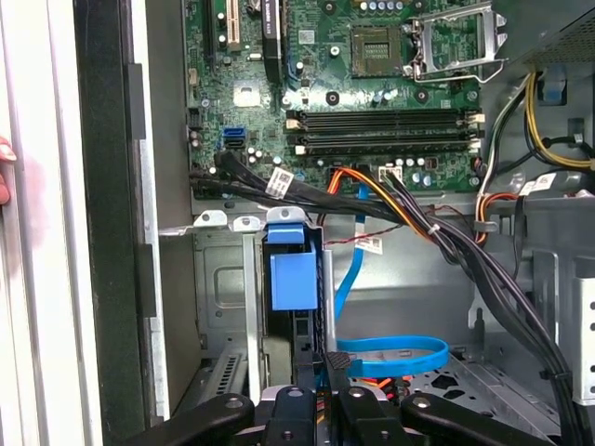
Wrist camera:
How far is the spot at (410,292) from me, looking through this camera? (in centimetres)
33.4cm.

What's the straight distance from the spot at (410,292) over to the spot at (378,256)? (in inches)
1.7in.

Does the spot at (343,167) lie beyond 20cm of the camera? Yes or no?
Yes.

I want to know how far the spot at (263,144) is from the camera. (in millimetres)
306mm.

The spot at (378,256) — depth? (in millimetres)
332mm.

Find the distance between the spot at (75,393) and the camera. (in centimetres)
32.9cm.

